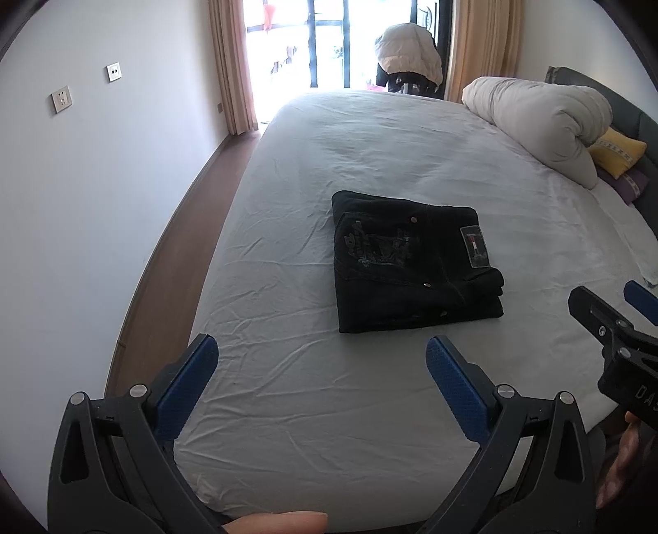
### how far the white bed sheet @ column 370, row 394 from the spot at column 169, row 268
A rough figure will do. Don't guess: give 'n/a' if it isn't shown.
127 cm or so.

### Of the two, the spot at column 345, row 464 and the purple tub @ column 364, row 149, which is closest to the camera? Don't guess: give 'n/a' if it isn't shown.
n/a

